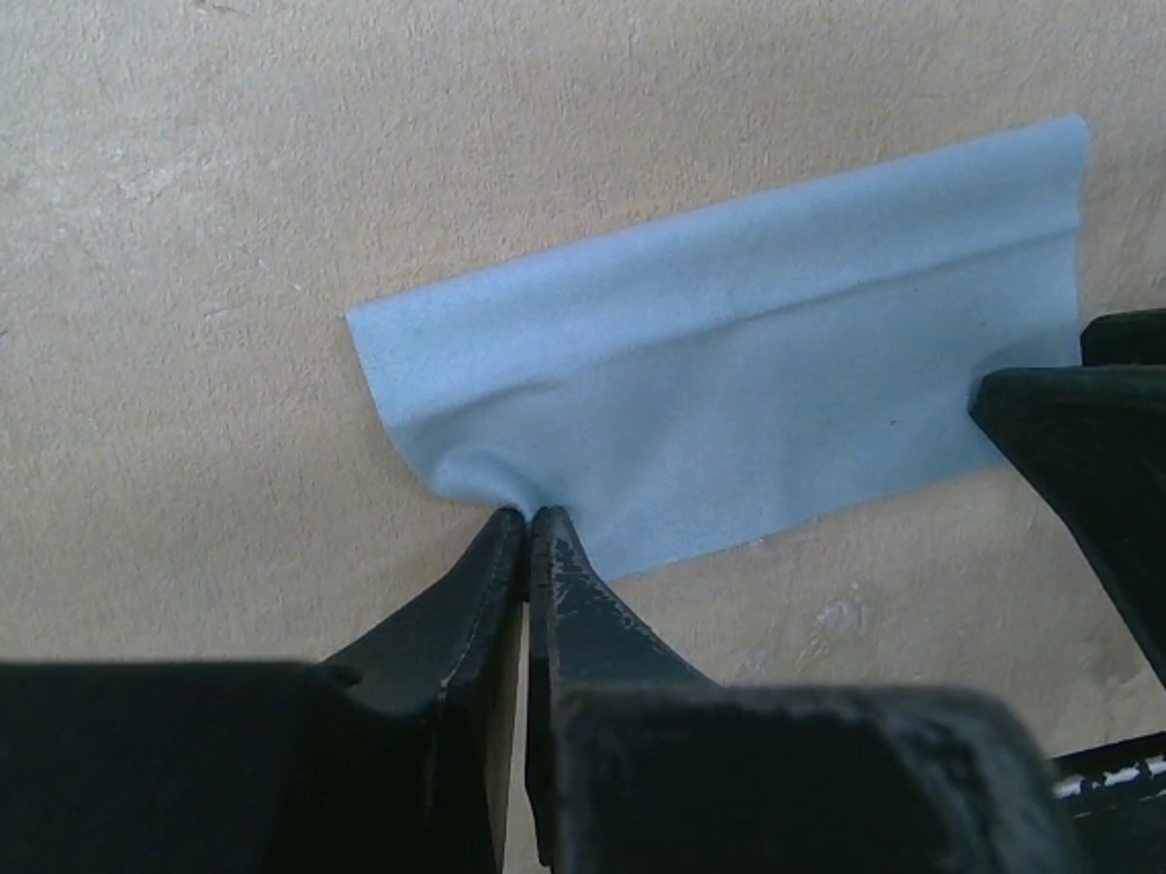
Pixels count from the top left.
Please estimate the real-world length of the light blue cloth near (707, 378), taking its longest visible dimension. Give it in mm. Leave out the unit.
136
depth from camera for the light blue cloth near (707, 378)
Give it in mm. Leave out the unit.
150
